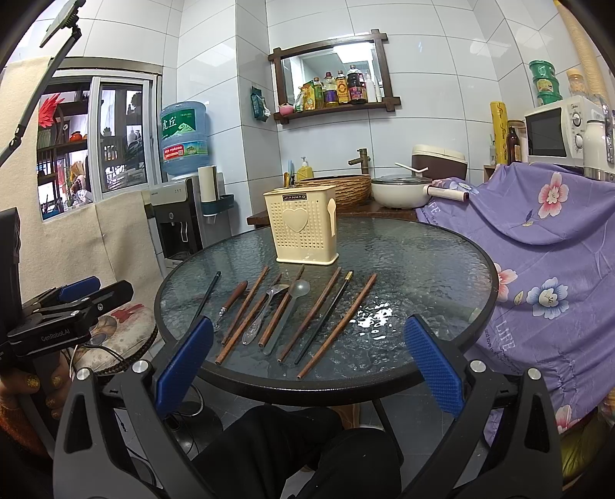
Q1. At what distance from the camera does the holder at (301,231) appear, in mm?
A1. 486 mm

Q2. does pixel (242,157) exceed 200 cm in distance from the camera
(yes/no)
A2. no

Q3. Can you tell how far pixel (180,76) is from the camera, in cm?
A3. 107.6 cm

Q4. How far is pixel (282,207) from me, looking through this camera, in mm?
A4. 481 mm

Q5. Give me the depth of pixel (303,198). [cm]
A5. 45.6 cm

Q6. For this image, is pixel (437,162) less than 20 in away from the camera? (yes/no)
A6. no

